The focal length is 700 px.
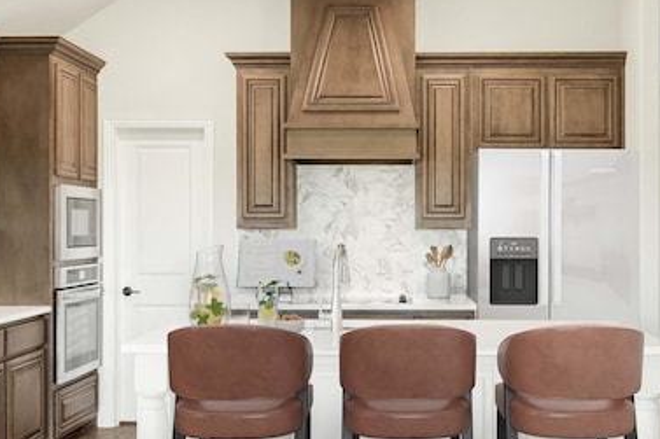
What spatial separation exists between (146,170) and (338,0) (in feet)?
6.02

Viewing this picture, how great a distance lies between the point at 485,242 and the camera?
13.8ft

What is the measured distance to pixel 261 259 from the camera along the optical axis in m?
4.87

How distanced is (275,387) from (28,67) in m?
3.08

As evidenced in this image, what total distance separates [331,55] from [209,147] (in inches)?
45.8

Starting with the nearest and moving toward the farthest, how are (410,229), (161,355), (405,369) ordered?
(405,369) → (161,355) → (410,229)

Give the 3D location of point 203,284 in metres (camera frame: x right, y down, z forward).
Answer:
(-0.47, 0.25, 2.70)

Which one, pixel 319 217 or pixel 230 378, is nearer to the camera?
pixel 230 378

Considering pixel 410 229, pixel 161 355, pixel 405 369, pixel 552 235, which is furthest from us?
pixel 410 229

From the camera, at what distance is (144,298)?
5.14 metres

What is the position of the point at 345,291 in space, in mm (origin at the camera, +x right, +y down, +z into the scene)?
(115, 503, 4918)

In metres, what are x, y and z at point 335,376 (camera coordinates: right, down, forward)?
(0.02, 0.61, 2.73)

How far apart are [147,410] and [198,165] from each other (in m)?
2.64

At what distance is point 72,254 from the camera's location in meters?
4.57

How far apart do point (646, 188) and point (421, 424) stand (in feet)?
8.97

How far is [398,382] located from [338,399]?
572mm

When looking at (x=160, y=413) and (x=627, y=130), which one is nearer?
(x=160, y=413)

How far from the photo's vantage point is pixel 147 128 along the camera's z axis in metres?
5.11

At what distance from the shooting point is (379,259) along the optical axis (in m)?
4.96

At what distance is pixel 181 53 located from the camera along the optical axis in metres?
5.12

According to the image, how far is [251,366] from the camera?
224cm

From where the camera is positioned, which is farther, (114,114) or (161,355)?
(114,114)

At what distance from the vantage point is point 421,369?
2225mm
